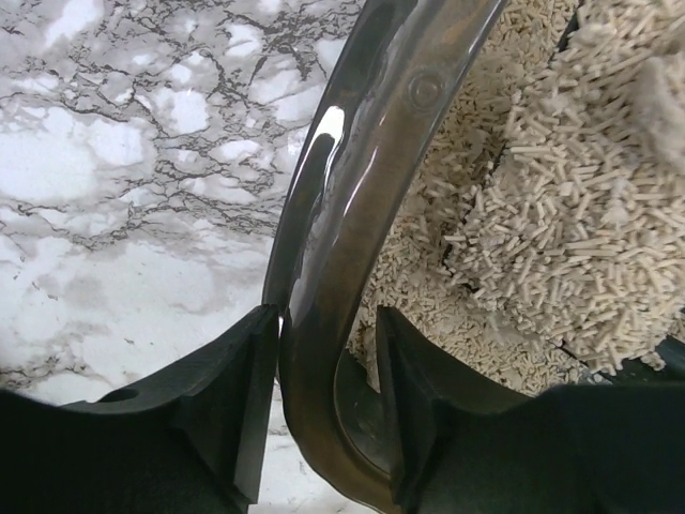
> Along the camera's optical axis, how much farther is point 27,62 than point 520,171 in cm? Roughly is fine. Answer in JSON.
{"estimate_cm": 4}
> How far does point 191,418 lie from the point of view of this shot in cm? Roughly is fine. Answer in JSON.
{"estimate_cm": 6}
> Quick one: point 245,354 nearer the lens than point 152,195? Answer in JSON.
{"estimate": true}
